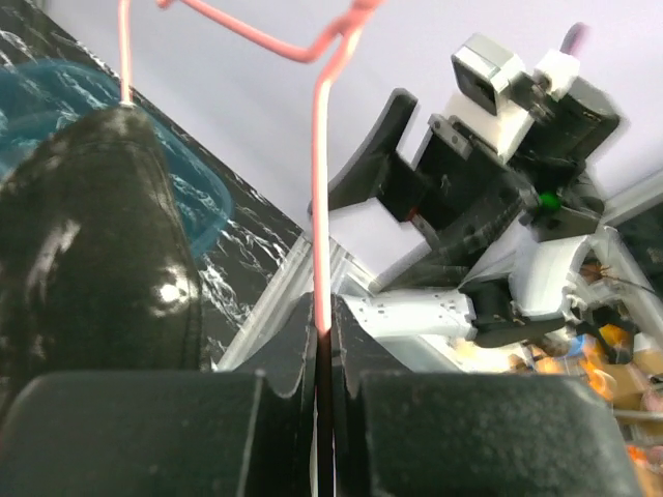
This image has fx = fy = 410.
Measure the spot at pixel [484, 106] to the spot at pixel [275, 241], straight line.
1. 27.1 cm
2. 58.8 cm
2
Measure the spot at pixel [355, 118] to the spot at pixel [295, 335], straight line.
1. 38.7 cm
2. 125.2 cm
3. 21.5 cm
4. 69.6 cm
4
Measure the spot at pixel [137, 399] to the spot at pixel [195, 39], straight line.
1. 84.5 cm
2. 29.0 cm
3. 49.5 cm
1
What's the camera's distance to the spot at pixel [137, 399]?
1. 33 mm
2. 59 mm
1
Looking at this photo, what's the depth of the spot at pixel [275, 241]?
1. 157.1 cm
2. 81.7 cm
2
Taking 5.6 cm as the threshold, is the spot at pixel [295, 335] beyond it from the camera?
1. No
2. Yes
2
